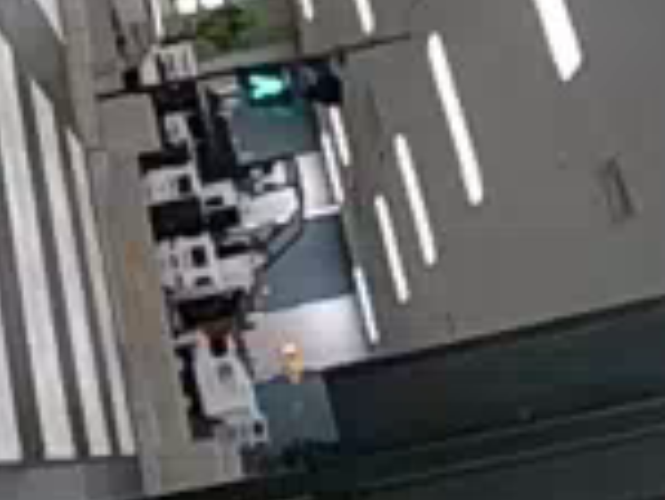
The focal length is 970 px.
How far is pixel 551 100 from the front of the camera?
203.58 inches

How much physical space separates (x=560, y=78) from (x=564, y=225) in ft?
2.75

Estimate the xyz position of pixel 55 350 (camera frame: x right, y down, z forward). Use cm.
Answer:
(-137.2, 50.2, 466.8)

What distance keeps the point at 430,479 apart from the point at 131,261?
610.1 cm

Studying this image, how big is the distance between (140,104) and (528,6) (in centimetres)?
317.3

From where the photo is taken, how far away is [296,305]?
8619 mm

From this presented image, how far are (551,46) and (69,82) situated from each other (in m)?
3.39

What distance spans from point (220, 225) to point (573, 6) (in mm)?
4441

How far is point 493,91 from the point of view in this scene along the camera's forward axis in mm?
6080

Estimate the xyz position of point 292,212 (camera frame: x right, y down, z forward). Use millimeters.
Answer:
(-389, -336, 8576)

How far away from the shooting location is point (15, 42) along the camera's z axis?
17.211 feet

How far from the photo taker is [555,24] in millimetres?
4714

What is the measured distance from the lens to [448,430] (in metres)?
1.74

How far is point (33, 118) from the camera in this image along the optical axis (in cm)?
525.1

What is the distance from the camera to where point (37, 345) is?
433.5 cm

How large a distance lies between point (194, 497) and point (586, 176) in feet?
11.94

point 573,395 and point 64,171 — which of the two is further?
point 64,171

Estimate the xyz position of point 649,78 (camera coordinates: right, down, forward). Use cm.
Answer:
(118.6, -67.4, 406.1)

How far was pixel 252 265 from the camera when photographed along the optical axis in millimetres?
8540
